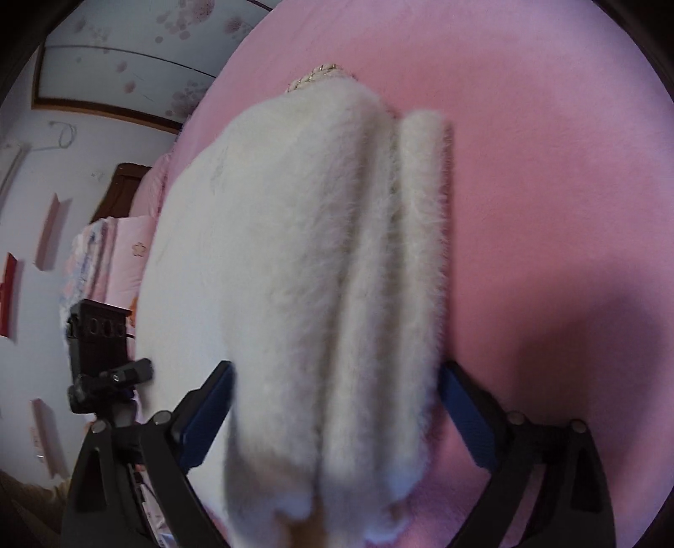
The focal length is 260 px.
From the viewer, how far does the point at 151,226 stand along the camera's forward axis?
875mm

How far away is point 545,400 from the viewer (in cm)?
5.4

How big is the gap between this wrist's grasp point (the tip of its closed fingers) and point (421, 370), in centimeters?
5.8

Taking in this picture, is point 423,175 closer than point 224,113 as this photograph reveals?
Yes

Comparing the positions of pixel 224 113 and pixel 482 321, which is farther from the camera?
pixel 224 113

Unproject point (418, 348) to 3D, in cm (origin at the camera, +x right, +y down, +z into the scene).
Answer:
(2.6, 1.9, 7.9)

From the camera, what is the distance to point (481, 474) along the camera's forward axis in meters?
0.062

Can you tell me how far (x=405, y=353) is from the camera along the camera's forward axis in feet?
0.263

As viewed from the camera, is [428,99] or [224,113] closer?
[428,99]

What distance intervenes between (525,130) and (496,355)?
0.079 m

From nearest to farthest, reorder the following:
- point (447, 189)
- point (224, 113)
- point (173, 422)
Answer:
point (173, 422)
point (447, 189)
point (224, 113)

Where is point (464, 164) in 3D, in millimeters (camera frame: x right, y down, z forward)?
(46, -45, 78)

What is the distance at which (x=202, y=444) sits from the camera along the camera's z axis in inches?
2.73

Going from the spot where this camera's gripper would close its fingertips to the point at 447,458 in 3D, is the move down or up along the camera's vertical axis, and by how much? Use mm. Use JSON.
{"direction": "down", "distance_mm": 25}

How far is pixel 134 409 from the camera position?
19.7 cm

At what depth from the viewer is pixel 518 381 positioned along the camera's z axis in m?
0.061

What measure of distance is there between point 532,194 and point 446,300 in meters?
0.047

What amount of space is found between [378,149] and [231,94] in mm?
542

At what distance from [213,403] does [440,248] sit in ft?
0.330

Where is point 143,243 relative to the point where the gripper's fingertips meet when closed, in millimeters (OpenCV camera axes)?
(-814, -227, 705)

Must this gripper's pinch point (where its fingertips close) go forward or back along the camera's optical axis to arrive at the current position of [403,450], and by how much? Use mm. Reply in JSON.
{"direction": "back", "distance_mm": 52}

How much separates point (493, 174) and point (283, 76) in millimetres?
276

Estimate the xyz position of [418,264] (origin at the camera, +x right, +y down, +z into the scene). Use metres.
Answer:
(0.027, -0.008, 0.083)

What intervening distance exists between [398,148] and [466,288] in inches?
2.41

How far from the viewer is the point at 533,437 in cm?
4.2

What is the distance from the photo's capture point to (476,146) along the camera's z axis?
0.243 ft

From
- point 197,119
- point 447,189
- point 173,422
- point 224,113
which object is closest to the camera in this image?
point 173,422
